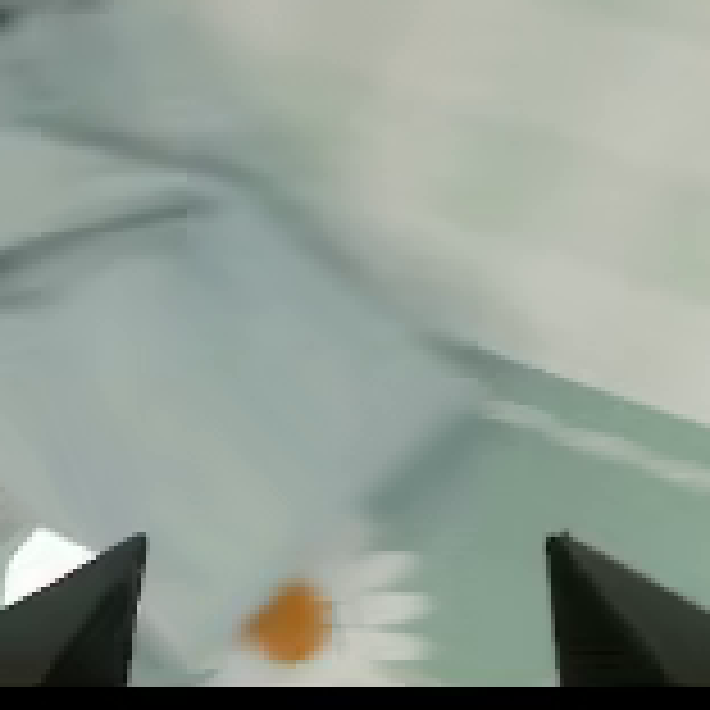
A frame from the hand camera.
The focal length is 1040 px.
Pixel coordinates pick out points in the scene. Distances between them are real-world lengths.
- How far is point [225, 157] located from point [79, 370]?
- 4.6 in
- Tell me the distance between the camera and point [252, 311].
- 16.5 in
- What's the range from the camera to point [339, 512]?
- 16.6 in
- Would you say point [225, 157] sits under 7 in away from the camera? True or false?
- False
